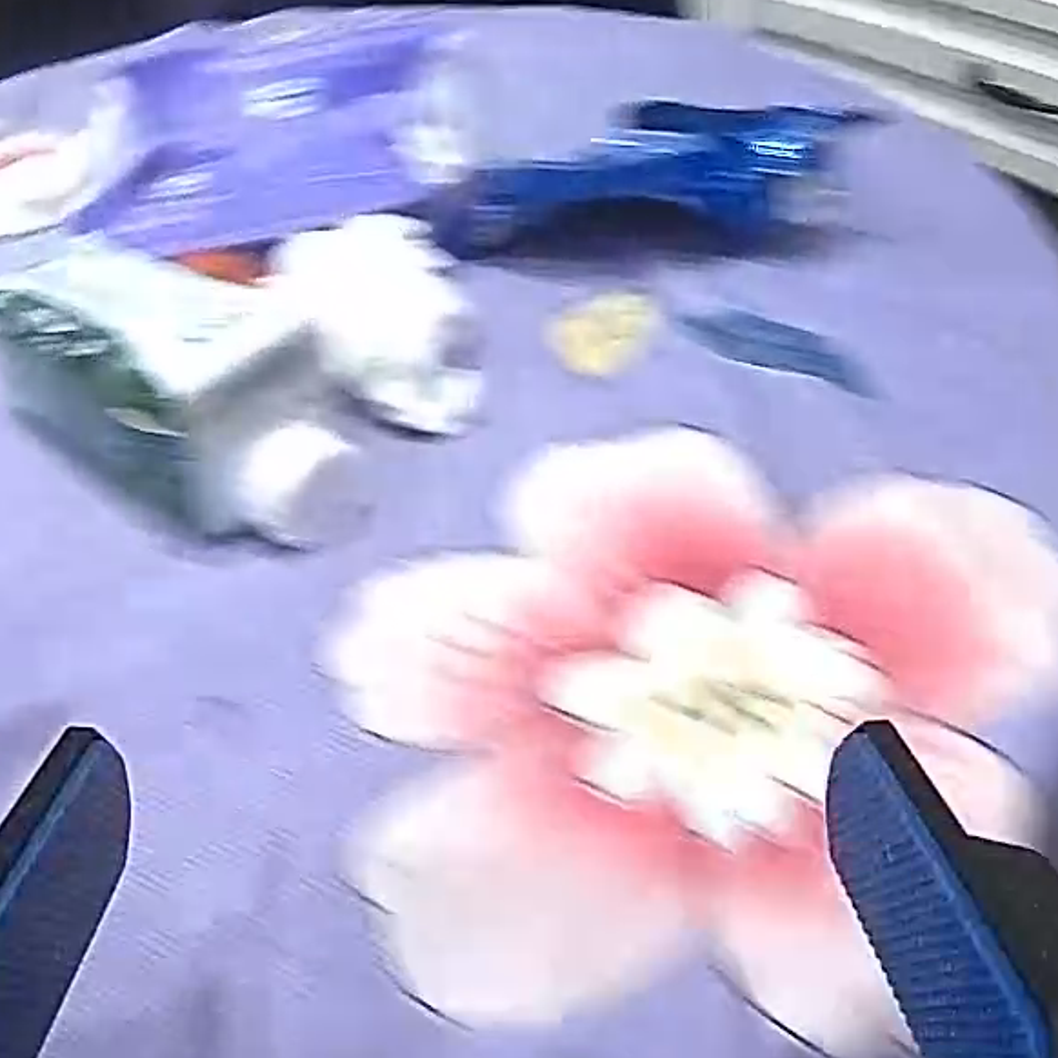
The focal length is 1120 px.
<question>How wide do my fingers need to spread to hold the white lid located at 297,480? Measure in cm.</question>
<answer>3.0</answer>
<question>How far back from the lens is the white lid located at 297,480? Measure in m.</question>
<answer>0.252</answer>
